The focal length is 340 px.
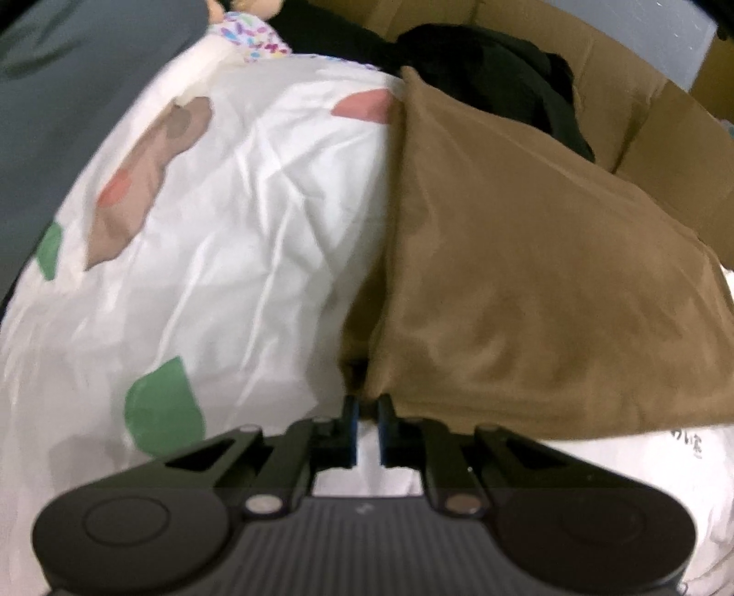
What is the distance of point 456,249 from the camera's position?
0.678 feet

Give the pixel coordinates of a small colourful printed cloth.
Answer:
(250, 36)

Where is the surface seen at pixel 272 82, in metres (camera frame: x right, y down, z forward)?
(-0.081, -0.212, 0.234)

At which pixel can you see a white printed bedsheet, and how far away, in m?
(239, 239), 0.217 m

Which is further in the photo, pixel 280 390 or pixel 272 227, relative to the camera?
pixel 272 227

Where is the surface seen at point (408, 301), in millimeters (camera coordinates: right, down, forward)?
(22, -12, 174)

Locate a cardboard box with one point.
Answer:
(664, 137)

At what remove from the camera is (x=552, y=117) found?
299mm

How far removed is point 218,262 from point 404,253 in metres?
0.123

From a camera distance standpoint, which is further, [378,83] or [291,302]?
[378,83]

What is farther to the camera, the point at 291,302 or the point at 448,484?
the point at 291,302

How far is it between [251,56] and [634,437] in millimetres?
538

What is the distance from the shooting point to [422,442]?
0.300 ft

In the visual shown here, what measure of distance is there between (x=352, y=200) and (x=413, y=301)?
0.095 m

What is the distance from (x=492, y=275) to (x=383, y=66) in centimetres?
32.5

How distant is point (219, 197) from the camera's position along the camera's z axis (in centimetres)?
21.4

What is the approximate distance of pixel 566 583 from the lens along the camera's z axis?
0.110 feet

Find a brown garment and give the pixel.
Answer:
[527,284]

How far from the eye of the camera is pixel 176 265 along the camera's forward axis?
8.14 inches

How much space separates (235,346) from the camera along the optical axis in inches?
7.50

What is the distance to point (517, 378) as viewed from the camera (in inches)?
7.48
